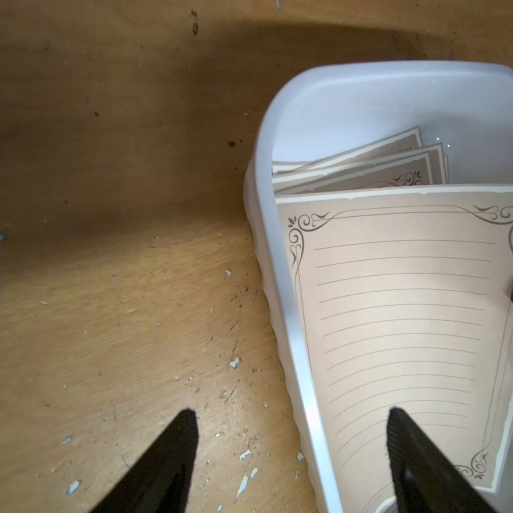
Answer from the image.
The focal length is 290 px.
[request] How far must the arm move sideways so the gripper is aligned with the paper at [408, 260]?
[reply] right by 8.6 centimetres
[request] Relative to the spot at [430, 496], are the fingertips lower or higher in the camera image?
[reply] higher
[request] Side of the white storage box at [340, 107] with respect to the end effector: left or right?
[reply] right
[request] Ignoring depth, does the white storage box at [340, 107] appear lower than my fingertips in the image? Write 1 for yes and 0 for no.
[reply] 0
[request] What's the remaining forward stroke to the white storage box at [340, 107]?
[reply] about 11.5 centimetres
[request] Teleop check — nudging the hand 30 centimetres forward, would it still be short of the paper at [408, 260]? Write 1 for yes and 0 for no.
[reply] 0
